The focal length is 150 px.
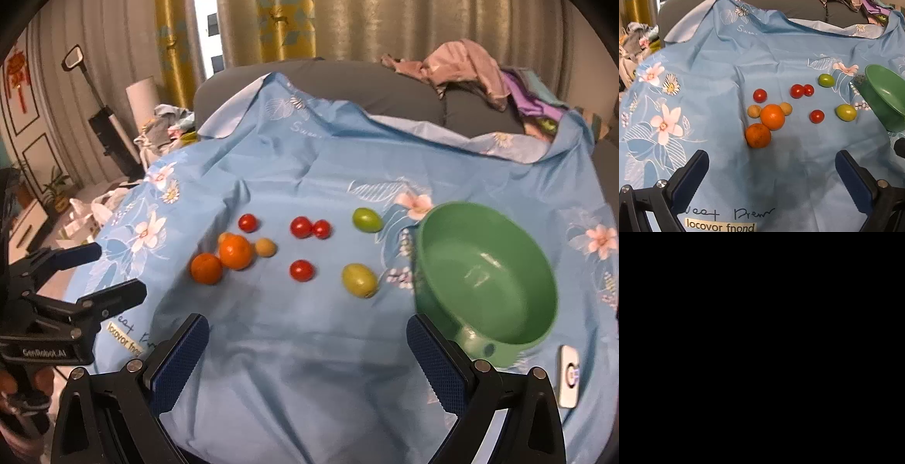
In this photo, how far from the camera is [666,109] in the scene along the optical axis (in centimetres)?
28.0

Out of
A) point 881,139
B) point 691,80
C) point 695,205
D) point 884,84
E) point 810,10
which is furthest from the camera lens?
point 810,10

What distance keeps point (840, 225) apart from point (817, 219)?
0.044 meters

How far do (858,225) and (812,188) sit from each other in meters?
0.113

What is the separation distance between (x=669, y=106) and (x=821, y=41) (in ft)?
1.898

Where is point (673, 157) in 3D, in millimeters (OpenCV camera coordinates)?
(-153, 72, 223)

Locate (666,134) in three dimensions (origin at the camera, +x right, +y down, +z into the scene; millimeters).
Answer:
(-184, 38, 248)

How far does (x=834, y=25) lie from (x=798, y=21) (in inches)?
6.77

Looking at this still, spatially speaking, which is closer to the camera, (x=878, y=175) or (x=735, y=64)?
(x=878, y=175)

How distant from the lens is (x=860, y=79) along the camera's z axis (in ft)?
1.142

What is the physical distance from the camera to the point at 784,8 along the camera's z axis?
1.684 feet

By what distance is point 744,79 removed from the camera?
0.355 meters

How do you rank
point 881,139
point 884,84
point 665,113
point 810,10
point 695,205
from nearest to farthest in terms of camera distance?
1. point 695,205
2. point 881,139
3. point 665,113
4. point 884,84
5. point 810,10

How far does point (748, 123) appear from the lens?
10.97 inches

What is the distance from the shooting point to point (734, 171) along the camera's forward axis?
219mm

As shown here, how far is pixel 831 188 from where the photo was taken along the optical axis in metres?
0.191

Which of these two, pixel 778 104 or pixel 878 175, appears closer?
pixel 878 175

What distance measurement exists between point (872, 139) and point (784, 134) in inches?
6.93

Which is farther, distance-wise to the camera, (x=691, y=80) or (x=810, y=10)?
(x=810, y=10)

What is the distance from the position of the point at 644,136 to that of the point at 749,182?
23.0 centimetres

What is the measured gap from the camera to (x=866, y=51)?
509mm

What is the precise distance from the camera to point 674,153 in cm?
22.8

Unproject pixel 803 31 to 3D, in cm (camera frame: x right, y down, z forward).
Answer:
(17.8, -37.1, 57.1)
